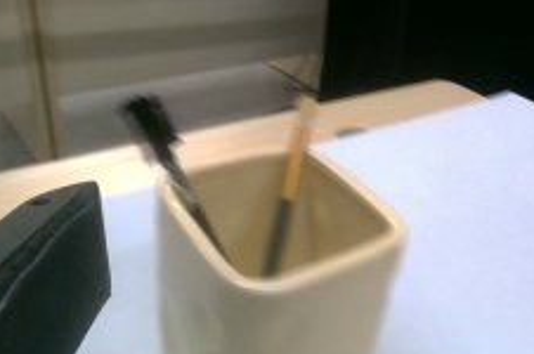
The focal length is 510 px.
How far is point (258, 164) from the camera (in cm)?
23.9
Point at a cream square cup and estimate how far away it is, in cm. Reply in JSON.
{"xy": [268, 338], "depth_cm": 17.6}
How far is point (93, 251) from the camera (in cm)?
8.6
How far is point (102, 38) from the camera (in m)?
1.414
